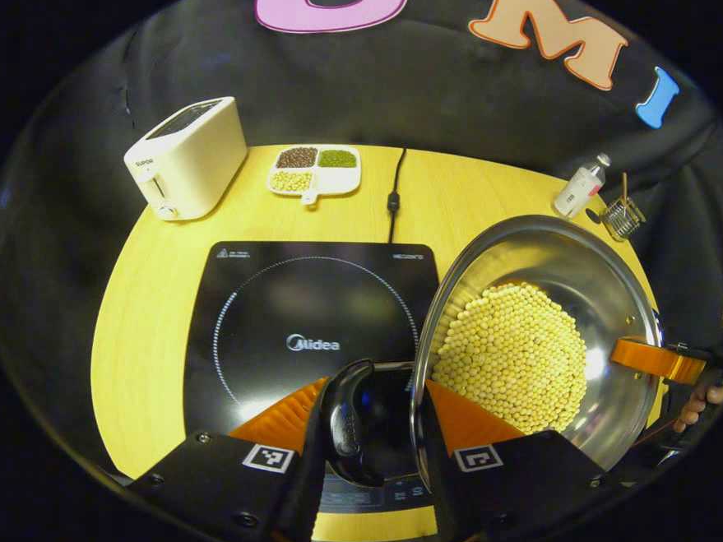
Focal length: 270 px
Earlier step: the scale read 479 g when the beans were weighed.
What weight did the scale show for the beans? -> 479 g
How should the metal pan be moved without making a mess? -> Keep it level and move it slowly so that nothing inside spills out.
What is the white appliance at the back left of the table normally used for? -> Toasting bread
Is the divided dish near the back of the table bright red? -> No, the divided dish is white.
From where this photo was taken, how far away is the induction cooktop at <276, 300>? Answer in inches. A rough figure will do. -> From the lens, the induction cooktop at <276, 300> is about 10 inches away.
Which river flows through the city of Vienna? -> The Danube flows through Vienna.
